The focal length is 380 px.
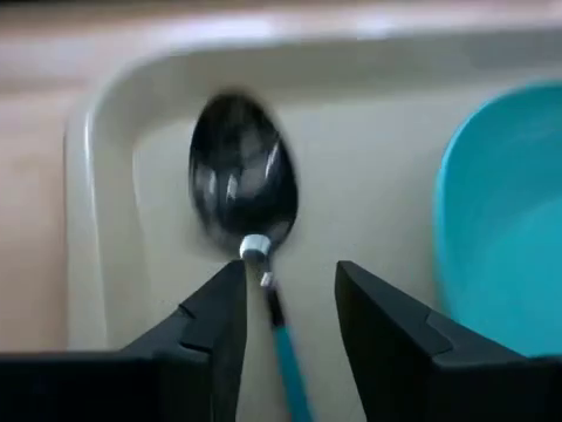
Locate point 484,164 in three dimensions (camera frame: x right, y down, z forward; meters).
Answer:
(0.089, -0.020, 0.170)

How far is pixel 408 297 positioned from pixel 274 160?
0.088 meters

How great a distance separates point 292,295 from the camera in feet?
0.450

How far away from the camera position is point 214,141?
0.156 metres

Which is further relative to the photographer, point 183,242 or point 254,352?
point 183,242

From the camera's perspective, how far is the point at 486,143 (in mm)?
169

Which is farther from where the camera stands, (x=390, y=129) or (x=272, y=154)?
(x=390, y=129)

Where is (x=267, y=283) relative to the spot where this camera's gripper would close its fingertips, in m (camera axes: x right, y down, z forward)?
(-0.011, 0.005, 0.023)

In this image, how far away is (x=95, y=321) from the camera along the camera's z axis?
12.3 cm

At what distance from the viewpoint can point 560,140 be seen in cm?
18.4

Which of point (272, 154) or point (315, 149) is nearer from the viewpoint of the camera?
point (272, 154)

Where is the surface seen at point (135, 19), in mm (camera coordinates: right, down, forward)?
(-93, -121, 236)

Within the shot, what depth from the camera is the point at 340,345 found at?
12.7 centimetres

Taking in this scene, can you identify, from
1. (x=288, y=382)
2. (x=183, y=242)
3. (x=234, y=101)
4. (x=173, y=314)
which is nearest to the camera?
(x=173, y=314)

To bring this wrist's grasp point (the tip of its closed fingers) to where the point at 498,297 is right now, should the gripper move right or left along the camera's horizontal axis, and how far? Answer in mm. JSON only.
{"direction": "right", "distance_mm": 77}

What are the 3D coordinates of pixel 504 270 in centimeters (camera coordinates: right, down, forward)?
(8.9, 2.4, 15.4)

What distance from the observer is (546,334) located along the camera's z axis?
13.9cm

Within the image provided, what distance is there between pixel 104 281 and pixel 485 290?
14.2 centimetres

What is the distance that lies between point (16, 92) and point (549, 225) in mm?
265

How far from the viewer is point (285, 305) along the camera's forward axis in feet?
0.437

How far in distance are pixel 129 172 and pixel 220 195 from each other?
49 millimetres

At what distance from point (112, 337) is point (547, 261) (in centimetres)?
17.0

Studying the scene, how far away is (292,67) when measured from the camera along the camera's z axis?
211mm

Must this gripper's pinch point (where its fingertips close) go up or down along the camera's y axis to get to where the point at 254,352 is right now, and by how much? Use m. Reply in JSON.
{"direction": "down", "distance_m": 0.025}

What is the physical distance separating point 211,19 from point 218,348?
0.241 m

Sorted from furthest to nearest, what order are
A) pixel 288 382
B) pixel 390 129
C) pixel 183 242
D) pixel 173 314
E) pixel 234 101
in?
pixel 390 129 → pixel 234 101 → pixel 183 242 → pixel 288 382 → pixel 173 314

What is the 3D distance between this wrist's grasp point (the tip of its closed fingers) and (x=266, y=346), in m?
0.030
